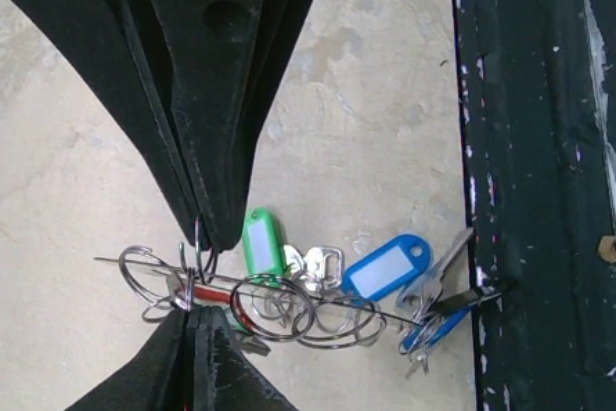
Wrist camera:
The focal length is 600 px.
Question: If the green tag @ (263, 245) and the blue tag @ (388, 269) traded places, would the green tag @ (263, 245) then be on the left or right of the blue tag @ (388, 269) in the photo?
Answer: right

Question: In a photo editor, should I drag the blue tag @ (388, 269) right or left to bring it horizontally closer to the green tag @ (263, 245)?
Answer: left

